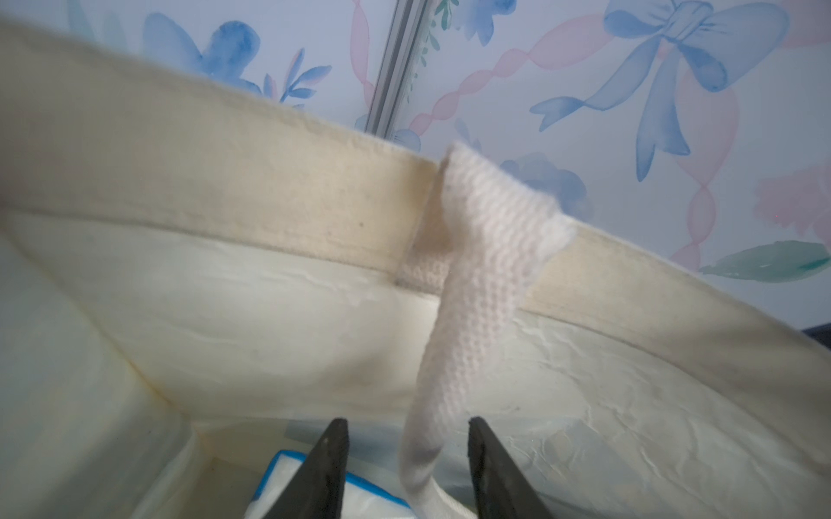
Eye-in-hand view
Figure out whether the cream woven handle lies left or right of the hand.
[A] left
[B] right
[B] right
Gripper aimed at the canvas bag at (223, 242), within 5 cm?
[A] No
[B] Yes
[A] No
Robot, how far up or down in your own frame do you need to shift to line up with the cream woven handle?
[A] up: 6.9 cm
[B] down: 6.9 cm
[A] up: 6.9 cm
